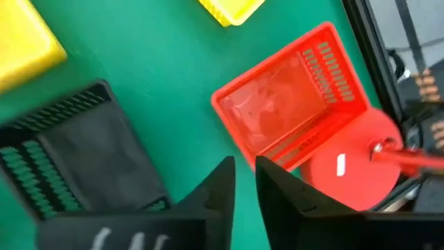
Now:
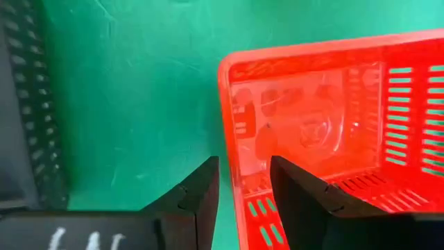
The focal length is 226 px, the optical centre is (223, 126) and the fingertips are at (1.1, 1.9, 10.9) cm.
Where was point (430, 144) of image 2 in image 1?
[339, 85]
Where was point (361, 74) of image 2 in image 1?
[289, 62]
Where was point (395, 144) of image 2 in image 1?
[326, 91]
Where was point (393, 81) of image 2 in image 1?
[307, 58]
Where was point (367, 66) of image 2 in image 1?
[290, 56]
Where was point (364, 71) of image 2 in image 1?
[290, 59]
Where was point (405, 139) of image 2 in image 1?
[328, 87]
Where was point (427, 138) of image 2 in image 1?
[336, 82]
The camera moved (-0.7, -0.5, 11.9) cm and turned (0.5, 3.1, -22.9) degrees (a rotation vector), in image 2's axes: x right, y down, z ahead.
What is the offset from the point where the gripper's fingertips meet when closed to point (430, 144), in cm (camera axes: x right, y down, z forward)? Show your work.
Match in image 1: (339, 85)
Lens distortion: small
Corrected for the turn = (339, 85) rotated by (-0.5, -3.1, 22.9) degrees = (330, 133)
Shift in x = 330 - 430 = -100 px
Pixels from centre = 330 - 223 = 107 px
Depth = (focal length * move right - pixels from centre * move ahead) / shift = (226 * (-0.7) - 107 * 11.9) / (-100) = (-158.2 - 1273.3) / (-100) = -1431.5 / (-100) = 14.3 cm
Right of the camera ~ 13.3 cm
Down from the camera ~ 1.2 cm
Offset = (right, down, depth) - fingertips = (13.3, 1.2, 14.3) - (1.1, 1.9, 10.9) = (12.2, -0.7, 3.4) cm
Between the fingers? no
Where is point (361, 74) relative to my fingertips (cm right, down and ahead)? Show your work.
Match in image 1: (289, 62)
Lens distortion: small
Corrected for the turn = (289, 62) rotated by (-0.5, -3.1, 22.9) degrees = (295, 93)
Shift in x = 295 - 361 = -66 px
Pixels from centre = 295 - 223 = 72 px
Depth = (focal length * move right - pixels from centre * move ahead) / shift = (226 * (-0.7) - 72 * 11.9) / (-66) = (-158.2 - 856.8) / (-66) = -1015 / (-66) = 15.4 cm
Right of the camera = (x - centre x) * depth / focal length = (361 - 223) * 15.4 / 226 = 9.4 cm
Down from the camera = (y - centre y) * depth / focal length = (74 - 126) * 15.4 / 226 = -3.5 cm
Offset = (right, down, depth) - fingertips = (9.4, -3.5, 15.4) - (1.1, 1.9, 10.9) = (8.3, -5.4, 4.5) cm
Between the fingers? no
